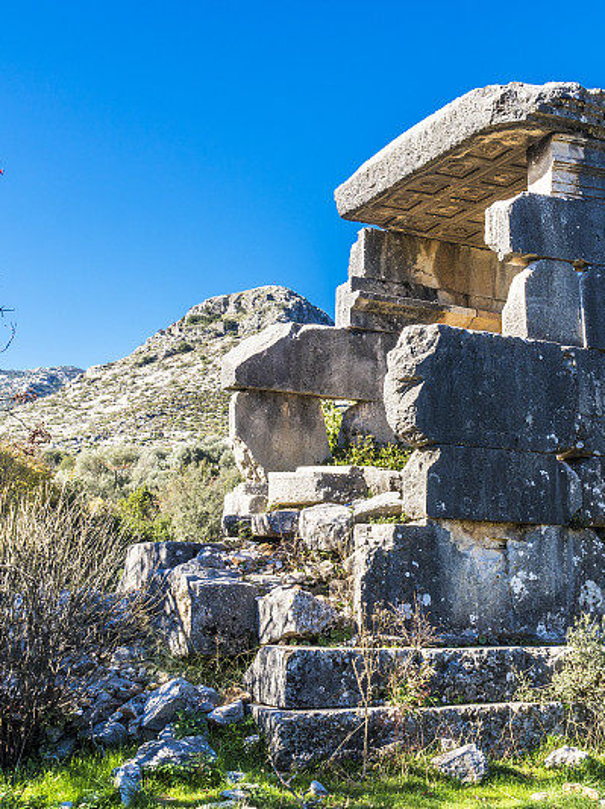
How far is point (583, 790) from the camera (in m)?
5.12
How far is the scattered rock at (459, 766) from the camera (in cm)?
523.4
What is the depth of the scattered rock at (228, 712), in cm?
553.5
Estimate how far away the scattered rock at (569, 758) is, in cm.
548.8
